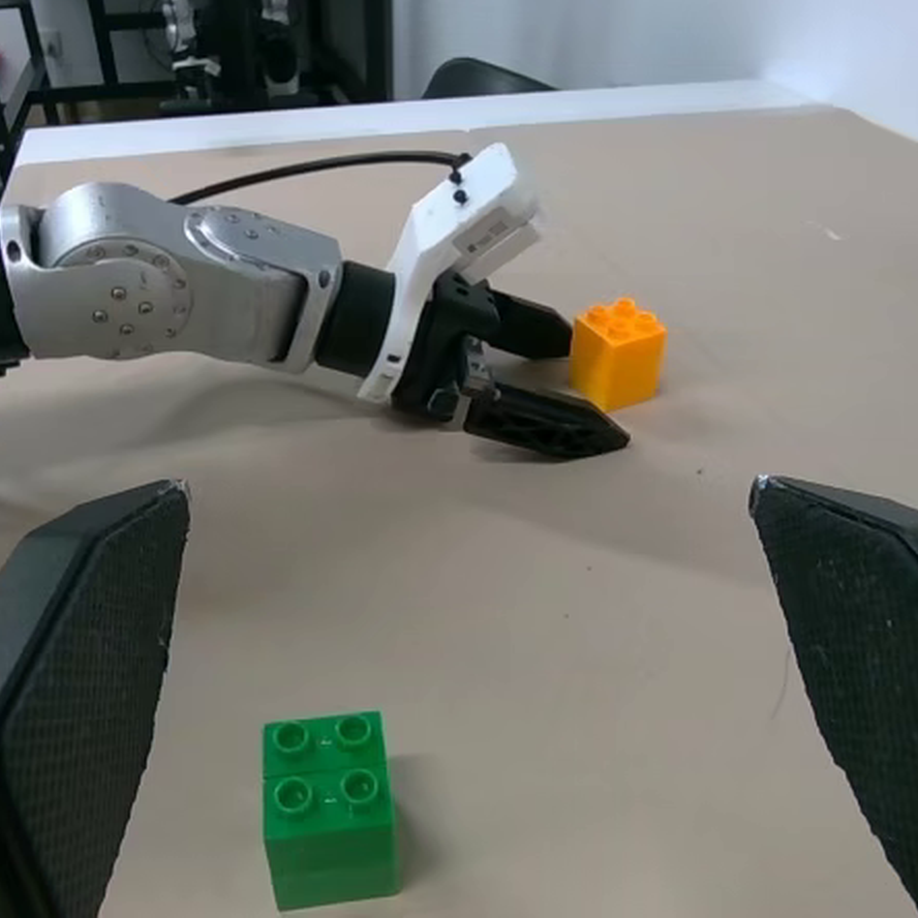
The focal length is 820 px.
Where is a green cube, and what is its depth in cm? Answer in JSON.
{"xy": [331, 850], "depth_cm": 19.5}
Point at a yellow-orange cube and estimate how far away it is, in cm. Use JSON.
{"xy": [617, 354], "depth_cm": 36.5}
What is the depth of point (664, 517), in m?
0.321
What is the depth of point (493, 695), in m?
0.255
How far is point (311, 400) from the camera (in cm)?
38.7
